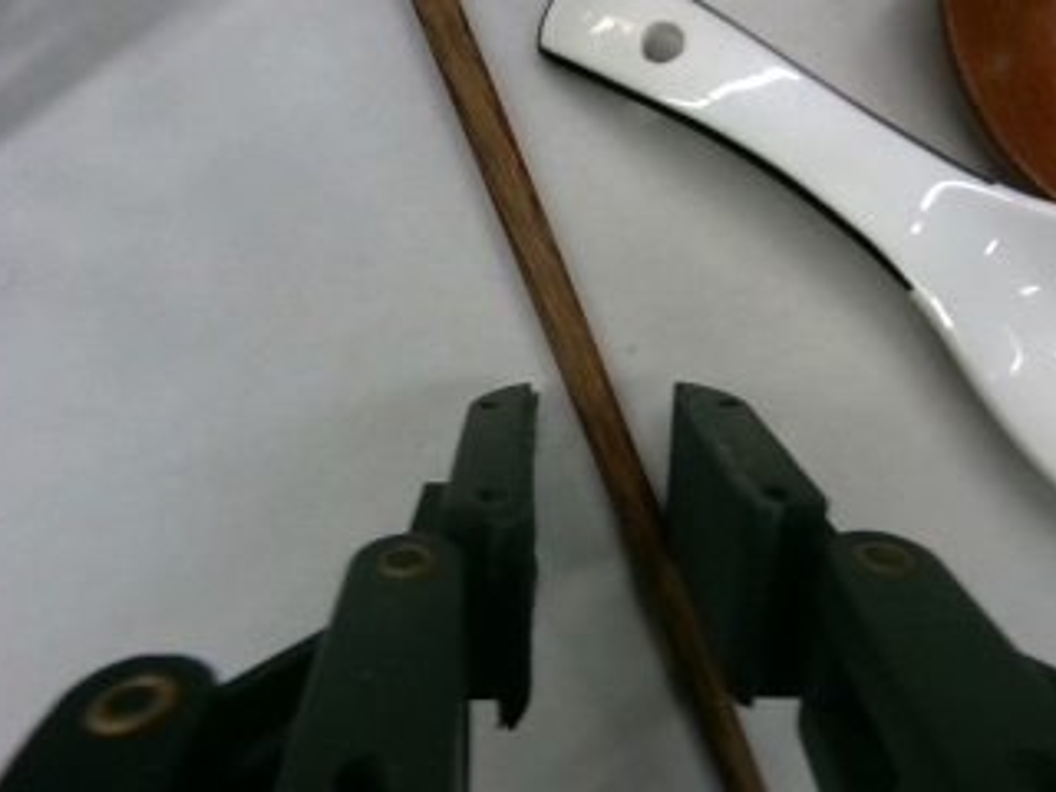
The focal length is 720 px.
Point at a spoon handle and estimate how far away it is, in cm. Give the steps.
Position in the image: (658, 44)
Edge pixels: (737, 144), (787, 62)
Size in the image = sqrt((787 - 737)**2 + (144 - 62)**2) = 96 px
Physical size ~ 1.3 cm
Distance from the camera = focal length * physical size / size in the image = 720 * 1.3 / 96 = 9.8 cm
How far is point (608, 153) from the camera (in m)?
0.112
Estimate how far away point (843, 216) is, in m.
0.099
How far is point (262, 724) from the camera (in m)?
0.061
